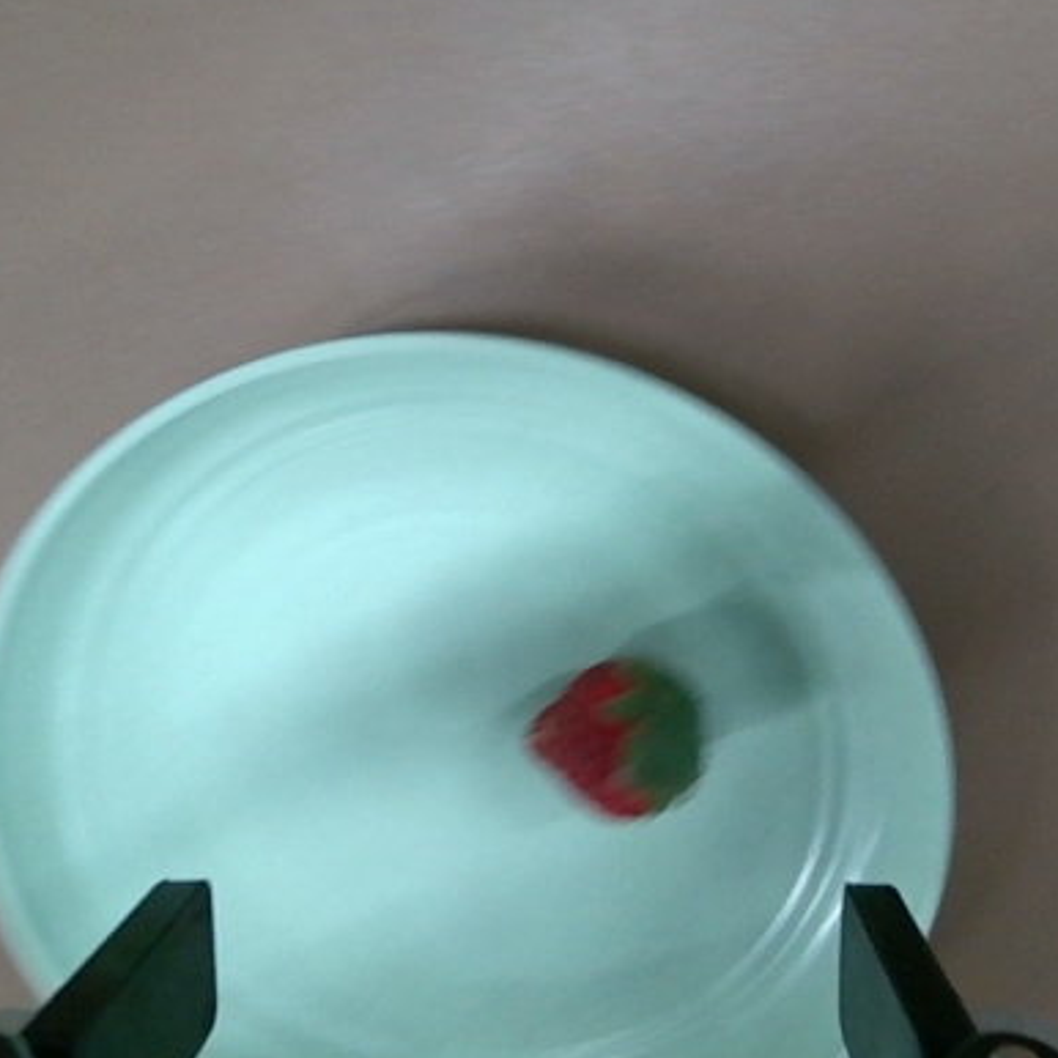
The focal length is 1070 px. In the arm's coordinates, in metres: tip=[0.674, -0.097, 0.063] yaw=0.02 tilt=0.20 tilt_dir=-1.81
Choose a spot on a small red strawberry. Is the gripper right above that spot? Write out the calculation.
Small red strawberry: pixel (623, 727)
Going straight down, the gripper lands at: (557, 756)
Gap right in the image ≈ 0.013 m
Gap up in the image ≈ 0.008 m
Image right, in the arm's axes = (cos(yaw), sin(yaw)) = (cos(0.02), sin(0.02)) = (1.000, 0.020)
Image up, in the arm's axes = (-sin(yaw), cos(yaw)) = (-0.020, 1.000)
Move = gap right × image right + gap up × image up = 0.013 × (1.000, 0.020) + 0.008 × (-0.020, 1.000) = (0.013, 0.008) m
New position = tip + move = (0.674, -0.097) + (0.013, 0.008) = (0.687, -0.089) m
Length of the move = √(0.013² + 0.008²) = 0.015 m
Lined up (within 0.02 m)? 0.015 < 0.02, so yes
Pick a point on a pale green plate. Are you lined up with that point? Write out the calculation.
Pale green plate: pixel (275, 637)
Going straight down, the gripper lands at: (557, 756)
Gap right in the image ≈ -0.061 m
Gap up in the image ≈ 0.016 m
Image right, in the arm's axes = (cos(yaw), sin(yaw)) = (cos(0.02), sin(0.02)) = (1.000, 0.020)
Image up, in the arm's axes = (-sin(yaw), cos(yaw)) = (-0.020, 1.000)
Move = gap right × image right + gap up × image up = -0.061 × (1.000, 0.020) + 0.016 × (-0.020, 1.000) = (-0.061, 0.015) m
New position = tip + move = (0.674, -0.097) + (-0.061, 0.015) = (0.613, -0.082) m
Length of the move = √((-0.061)² + 0.015²) = 0.063 m
Lined up (within 0.02 m)? 0.063 ≥ 0.02, so no
